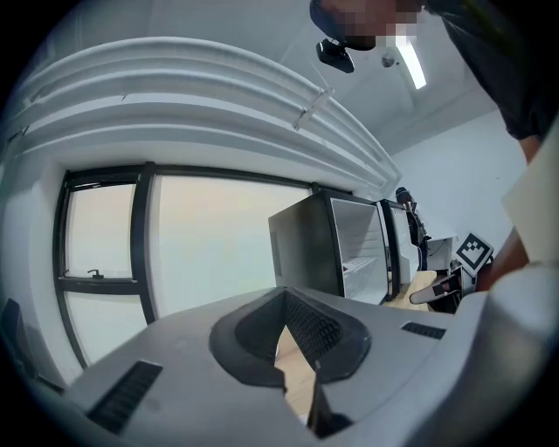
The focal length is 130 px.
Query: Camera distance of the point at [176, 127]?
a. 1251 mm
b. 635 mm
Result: b.
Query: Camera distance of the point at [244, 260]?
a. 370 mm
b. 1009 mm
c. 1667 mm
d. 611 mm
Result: b.
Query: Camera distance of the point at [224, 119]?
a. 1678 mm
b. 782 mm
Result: b.
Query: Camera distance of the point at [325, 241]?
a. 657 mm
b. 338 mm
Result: b.
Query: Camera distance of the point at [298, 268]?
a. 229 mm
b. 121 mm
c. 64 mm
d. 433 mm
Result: d.
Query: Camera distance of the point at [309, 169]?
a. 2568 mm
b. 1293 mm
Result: b.
